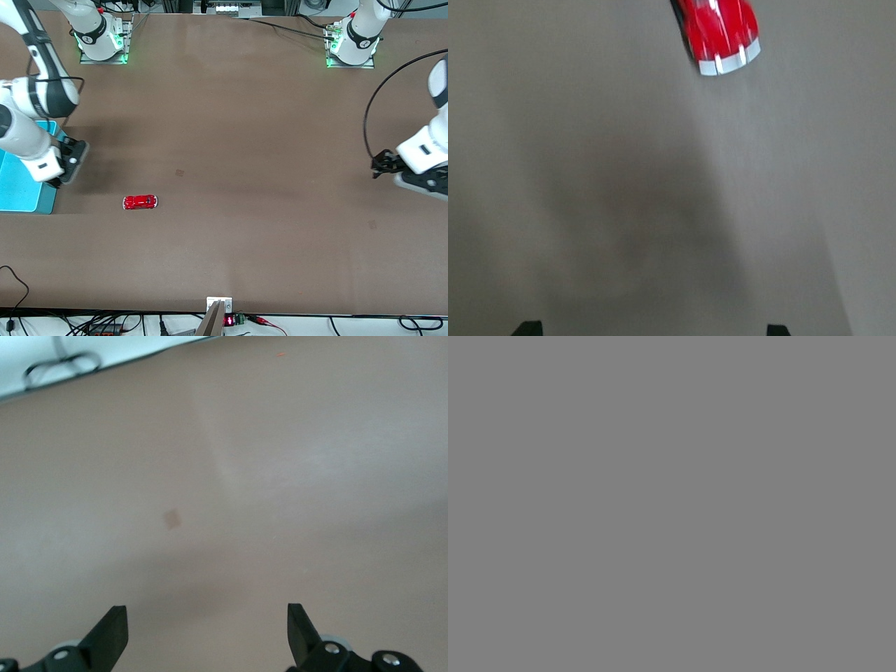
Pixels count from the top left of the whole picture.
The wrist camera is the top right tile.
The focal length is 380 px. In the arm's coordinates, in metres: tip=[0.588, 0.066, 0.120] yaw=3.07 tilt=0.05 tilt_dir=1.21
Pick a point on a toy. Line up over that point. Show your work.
Toy: at (709, 12)
Where the gripper would land: (669, 246)
Error right in the image ≈ 0.029 m
Error up in the image ≈ 0.160 m
Image right, in the arm's axes = (cos(yaw), sin(yaw)) = (cos(3.07), sin(3.07)) = (-0.997, 0.072)
Image up, in the arm's axes = (-sin(yaw), cos(yaw)) = (-0.072, -0.997)
Move = error right × image right + error up × image up = 0.029 × (-0.997, 0.072) + 0.160 × (-0.072, -0.997) = (-0.040, -0.157) m
Goal = tip + move = (0.588, 0.066) + (-0.040, -0.157) = (0.548, -0.091) m
Distance to move = √((-0.040)² + (-0.157)²) = 0.162 m
Already lined up (within 0.02 m)? 0.162 ≥ 0.02, so no
